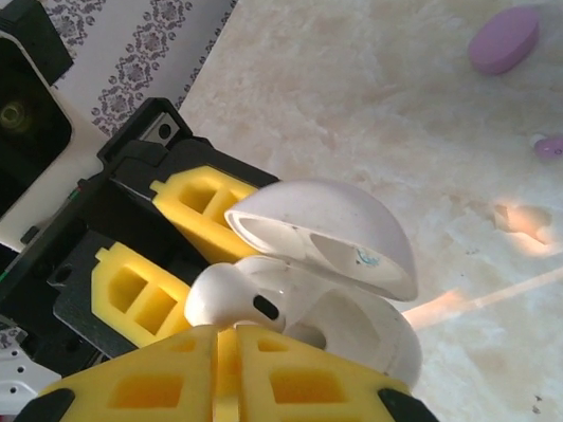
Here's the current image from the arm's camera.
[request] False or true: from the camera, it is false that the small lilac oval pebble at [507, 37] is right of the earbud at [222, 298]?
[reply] false
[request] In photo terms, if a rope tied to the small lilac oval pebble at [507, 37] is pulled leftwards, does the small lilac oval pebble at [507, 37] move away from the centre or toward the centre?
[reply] toward the centre
